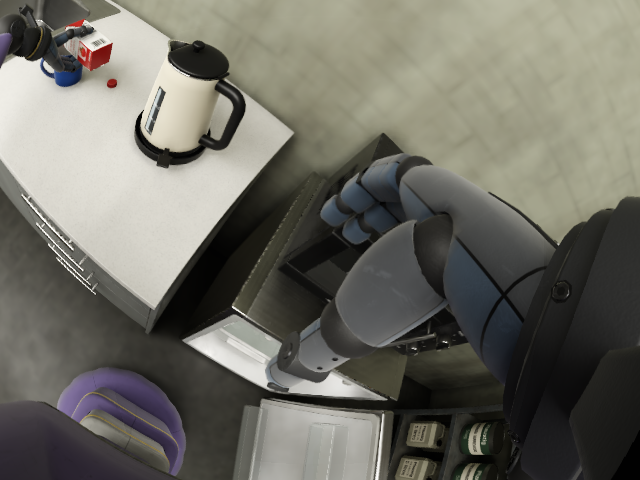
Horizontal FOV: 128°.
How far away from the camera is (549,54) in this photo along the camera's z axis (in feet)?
1.308

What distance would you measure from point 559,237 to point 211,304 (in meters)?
1.169

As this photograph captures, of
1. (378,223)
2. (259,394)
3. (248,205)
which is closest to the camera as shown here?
(378,223)

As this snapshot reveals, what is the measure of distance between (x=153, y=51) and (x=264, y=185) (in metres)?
0.609

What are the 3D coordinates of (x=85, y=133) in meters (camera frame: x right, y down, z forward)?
(-0.493, -0.224, 0.429)

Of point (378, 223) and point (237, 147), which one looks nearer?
point (378, 223)

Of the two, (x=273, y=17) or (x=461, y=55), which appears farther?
(x=273, y=17)

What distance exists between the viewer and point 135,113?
519mm

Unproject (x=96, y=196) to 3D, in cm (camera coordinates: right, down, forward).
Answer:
(-41.6, -8.1, 41.4)

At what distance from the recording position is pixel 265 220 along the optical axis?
109.8 centimetres

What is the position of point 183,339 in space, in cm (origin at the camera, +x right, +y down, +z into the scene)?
(-59.9, 43.7, 110.5)

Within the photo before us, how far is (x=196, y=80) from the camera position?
394mm

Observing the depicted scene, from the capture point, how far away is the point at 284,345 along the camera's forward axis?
0.368ft

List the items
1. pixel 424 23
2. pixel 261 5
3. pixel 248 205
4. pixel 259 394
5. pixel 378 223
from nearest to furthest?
1. pixel 378 223
2. pixel 424 23
3. pixel 261 5
4. pixel 248 205
5. pixel 259 394

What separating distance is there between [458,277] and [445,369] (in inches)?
78.70

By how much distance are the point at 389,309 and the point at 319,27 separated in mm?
723

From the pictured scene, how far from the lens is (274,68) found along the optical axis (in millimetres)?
676

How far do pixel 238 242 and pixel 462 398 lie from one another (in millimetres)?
1945

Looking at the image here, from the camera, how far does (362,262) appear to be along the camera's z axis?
0.082 m

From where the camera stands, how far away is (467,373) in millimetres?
1623

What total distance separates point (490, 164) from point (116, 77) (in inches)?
39.85

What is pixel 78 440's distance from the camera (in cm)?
19.4
